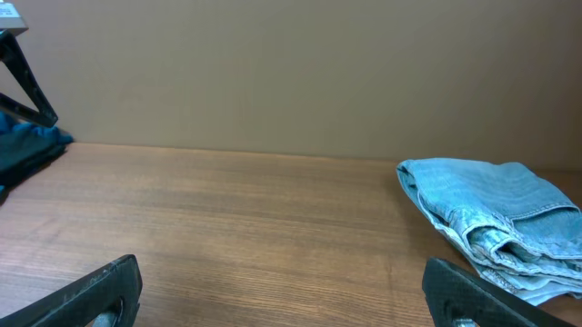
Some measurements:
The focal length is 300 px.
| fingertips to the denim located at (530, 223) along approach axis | 225 mm |
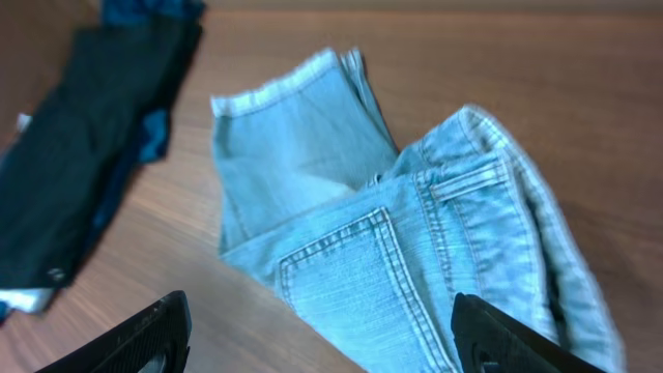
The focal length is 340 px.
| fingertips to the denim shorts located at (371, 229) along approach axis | 155 mm |
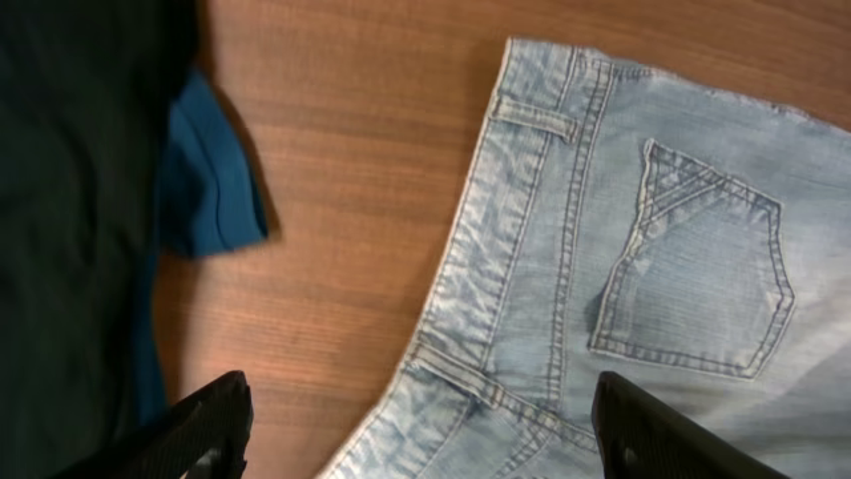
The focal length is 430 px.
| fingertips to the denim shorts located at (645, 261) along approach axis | 166 mm |
